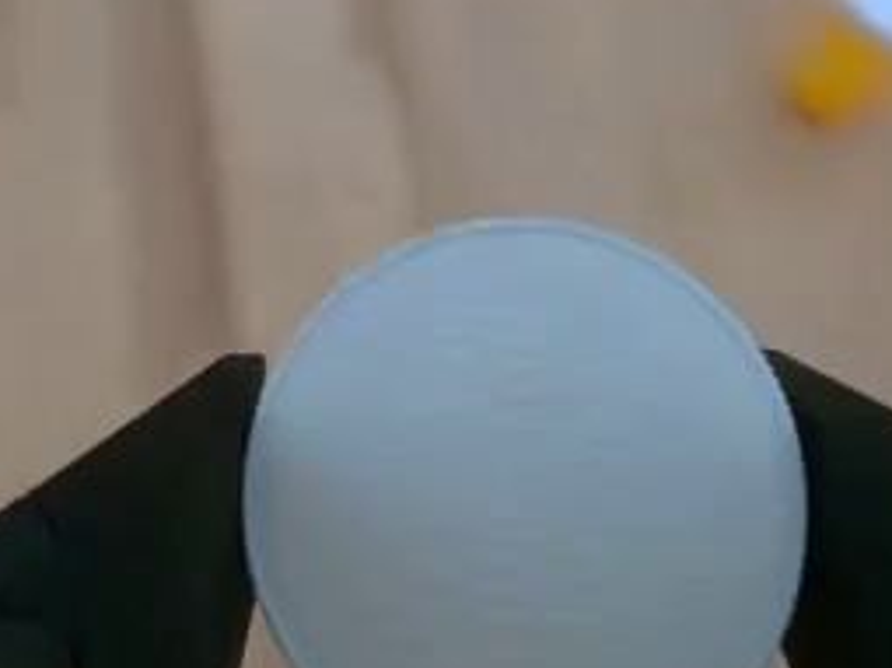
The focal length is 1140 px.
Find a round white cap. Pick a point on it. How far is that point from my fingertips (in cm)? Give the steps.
Where the fingertips would meet: at (494, 394), depth ≈ 10.9 cm
Round white cap: at (529, 473), depth ≈ 8.7 cm
Ahead = object depth - fingertip depth = 8.7 - 10.9 = -2.2 cm
Right of the fingertips ≈ 0.1 cm
Down from the fingertips ≈ 0.2 cm
Distance = √(ahead² + right² + down²) = √((-2.2)² + 0.1² + 0.2²) = 2.2 cm
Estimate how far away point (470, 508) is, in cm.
8.7
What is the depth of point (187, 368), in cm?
25.5
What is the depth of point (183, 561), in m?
0.077
